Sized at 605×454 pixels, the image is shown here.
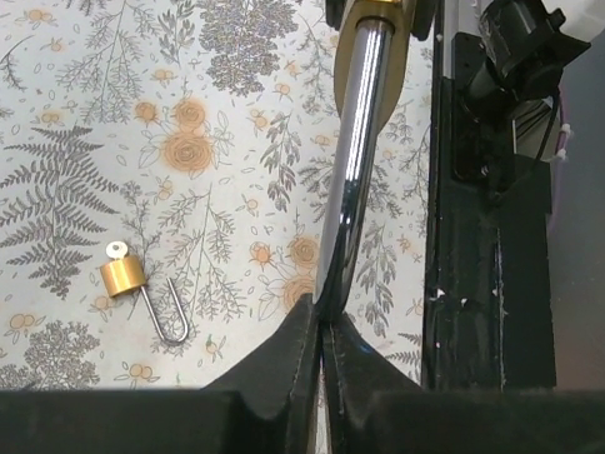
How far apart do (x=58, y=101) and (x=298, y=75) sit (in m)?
0.227

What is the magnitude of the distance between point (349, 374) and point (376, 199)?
0.393 metres

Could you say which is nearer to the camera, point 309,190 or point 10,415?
point 10,415

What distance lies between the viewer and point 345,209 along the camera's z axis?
0.101m

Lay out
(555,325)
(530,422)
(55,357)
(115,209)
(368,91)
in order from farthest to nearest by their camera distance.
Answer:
(555,325), (115,209), (55,357), (368,91), (530,422)

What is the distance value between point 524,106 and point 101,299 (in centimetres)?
45.5

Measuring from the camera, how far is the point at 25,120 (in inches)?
17.30

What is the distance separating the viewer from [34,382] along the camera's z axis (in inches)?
14.17

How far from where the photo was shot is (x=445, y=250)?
0.465m

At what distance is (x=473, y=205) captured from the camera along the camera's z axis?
48.9 centimetres

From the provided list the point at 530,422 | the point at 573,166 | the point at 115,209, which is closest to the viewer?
the point at 530,422

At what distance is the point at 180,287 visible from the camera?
0.406m

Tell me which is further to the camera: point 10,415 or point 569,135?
point 569,135

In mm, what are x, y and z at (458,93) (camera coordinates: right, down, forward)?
(170, -145, 531)

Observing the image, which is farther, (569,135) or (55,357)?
(569,135)

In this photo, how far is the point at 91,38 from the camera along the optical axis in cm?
48.5

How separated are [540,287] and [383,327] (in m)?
0.170

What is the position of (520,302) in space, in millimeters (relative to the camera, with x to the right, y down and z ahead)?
(208, 71, 454)

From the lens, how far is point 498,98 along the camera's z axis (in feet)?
1.605

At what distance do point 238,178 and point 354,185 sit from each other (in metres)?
0.363

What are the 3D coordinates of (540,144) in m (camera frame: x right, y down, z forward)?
(0.264, -0.091, 0.532)

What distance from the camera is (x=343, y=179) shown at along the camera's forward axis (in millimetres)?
100

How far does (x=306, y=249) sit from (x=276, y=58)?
212 mm
